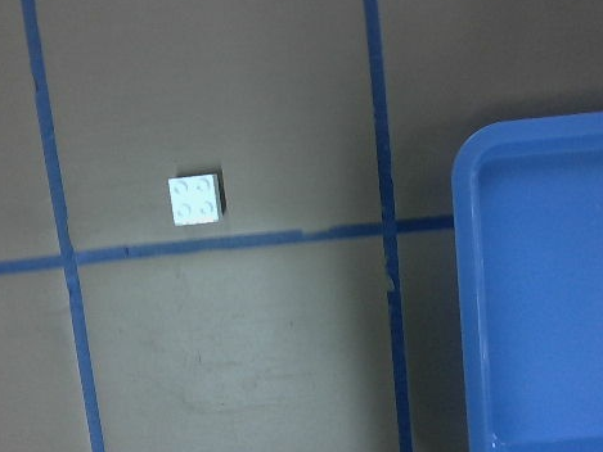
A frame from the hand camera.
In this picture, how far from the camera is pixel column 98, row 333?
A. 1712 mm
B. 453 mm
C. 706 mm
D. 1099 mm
B
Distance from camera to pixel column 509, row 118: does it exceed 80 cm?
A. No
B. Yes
A
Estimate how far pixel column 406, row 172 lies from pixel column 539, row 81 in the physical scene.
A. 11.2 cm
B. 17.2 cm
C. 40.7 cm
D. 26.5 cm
A
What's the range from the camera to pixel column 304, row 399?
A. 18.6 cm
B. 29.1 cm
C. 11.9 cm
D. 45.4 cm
D
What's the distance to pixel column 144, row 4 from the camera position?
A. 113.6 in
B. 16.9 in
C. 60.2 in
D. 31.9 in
B
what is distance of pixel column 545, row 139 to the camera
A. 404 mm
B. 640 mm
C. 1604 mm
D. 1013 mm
A
